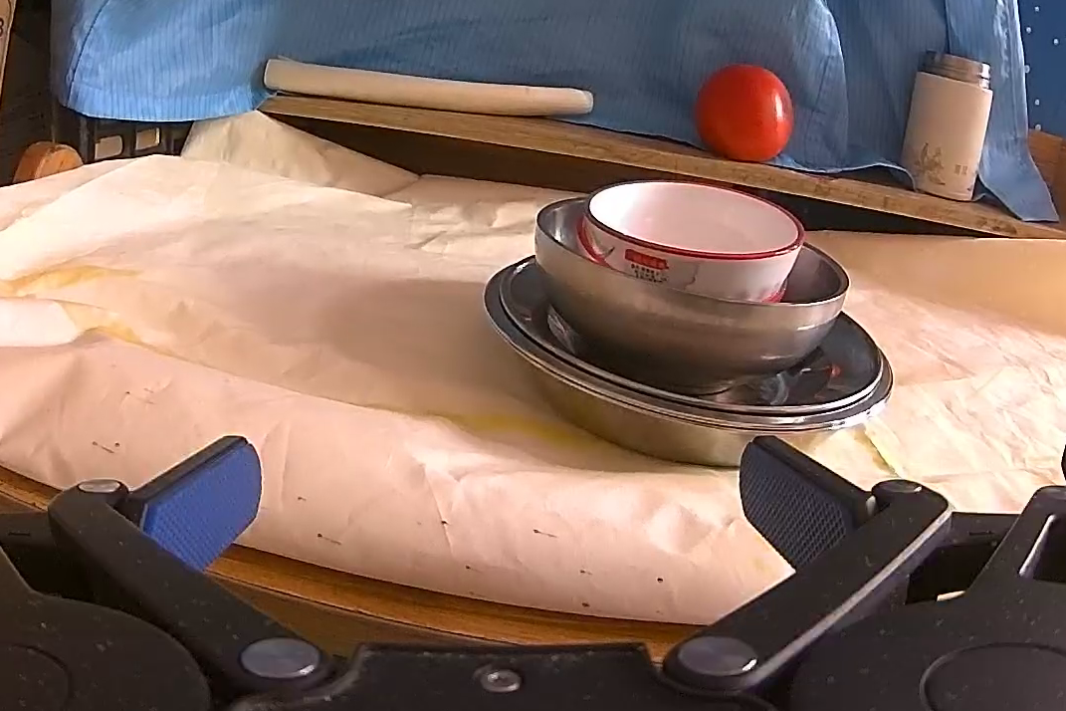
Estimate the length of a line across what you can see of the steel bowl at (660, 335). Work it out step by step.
Physical size ≈ 10.2 cm
Edges: (546, 278), (827, 334)
Apparent size = sqrt((827 - 546)^2 + (334 - 278)^2) = 287 px
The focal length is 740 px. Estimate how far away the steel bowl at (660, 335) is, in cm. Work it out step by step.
Depth = focal length * physical size / apparent size = 740 * 10.2 / 287 = 26.3 cm
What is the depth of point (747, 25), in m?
0.500
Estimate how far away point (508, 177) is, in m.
0.528
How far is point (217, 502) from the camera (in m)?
0.116
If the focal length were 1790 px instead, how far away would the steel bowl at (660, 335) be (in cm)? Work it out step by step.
Depth = focal length * physical size / apparent size = 1790 * 10.2 / 287 = 63.6 cm
